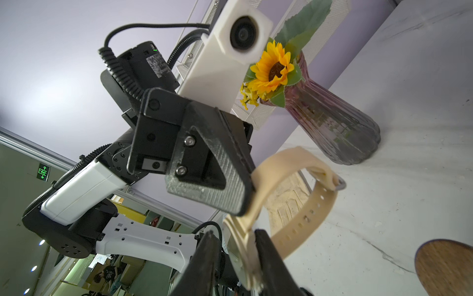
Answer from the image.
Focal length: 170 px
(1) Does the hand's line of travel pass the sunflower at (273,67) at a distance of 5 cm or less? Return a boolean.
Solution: false
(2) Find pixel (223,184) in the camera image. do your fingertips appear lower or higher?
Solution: lower
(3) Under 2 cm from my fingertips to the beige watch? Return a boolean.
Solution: false
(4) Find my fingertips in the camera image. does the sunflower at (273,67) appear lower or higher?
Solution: higher
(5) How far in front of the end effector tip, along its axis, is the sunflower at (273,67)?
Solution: 21.6 cm
